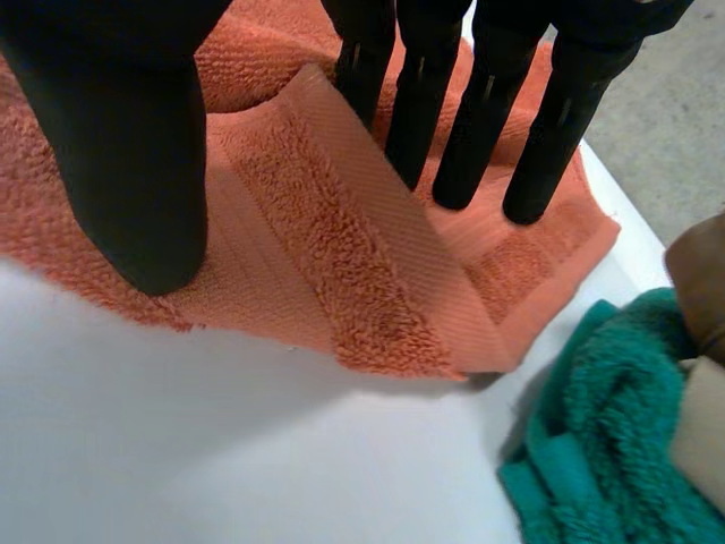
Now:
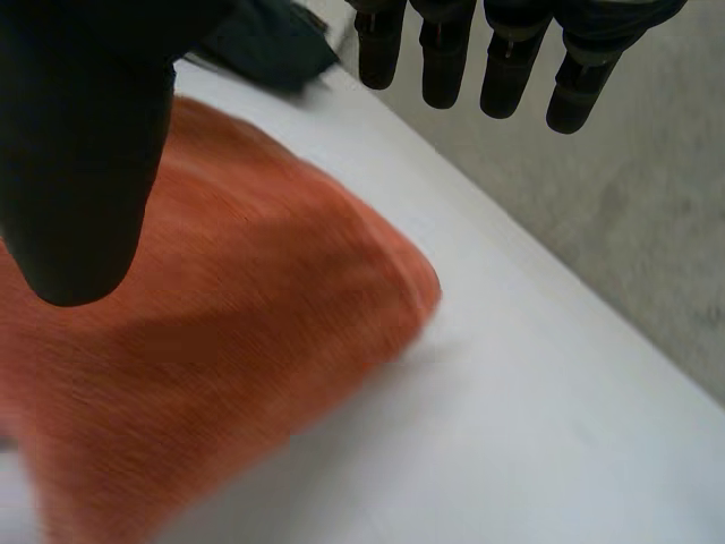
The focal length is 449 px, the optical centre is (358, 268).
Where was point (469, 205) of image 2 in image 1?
out of view
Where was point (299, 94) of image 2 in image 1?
out of view
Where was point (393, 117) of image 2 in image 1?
out of view
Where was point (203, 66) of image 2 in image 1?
out of view
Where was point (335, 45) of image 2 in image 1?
out of view
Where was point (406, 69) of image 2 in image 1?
out of view
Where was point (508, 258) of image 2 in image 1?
out of view
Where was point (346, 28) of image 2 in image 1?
out of view
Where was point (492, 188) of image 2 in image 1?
out of view
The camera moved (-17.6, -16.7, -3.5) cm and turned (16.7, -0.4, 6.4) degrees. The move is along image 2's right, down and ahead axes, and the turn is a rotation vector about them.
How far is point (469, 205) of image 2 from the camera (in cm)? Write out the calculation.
Same point in image 1: out of view, so can't triangulate
Depth by eye ≈ 60.5 cm
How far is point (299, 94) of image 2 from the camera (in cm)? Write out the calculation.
Same point in image 1: out of view, so can't triangulate
Depth by eye ≈ 57.3 cm
